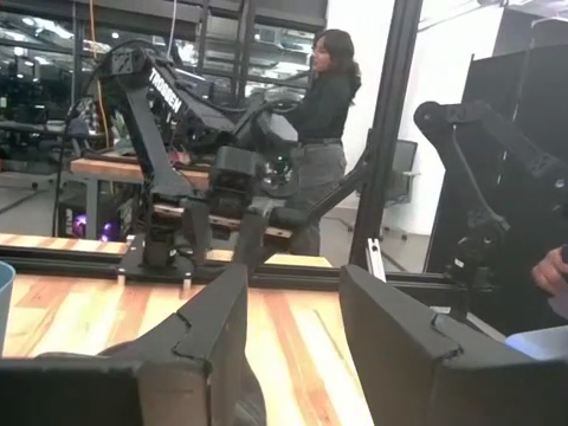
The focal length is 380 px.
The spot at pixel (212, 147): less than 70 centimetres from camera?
Yep
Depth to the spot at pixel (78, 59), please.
Approx. 410 centimetres
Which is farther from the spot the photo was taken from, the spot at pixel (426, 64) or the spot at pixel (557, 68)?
The spot at pixel (426, 64)
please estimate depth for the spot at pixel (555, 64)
Approx. 221 centimetres
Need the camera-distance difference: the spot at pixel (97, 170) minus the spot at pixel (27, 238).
Approx. 105 centimetres
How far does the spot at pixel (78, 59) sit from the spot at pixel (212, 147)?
Approx. 452 centimetres
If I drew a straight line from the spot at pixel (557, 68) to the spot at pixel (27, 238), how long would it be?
Approx. 264 centimetres
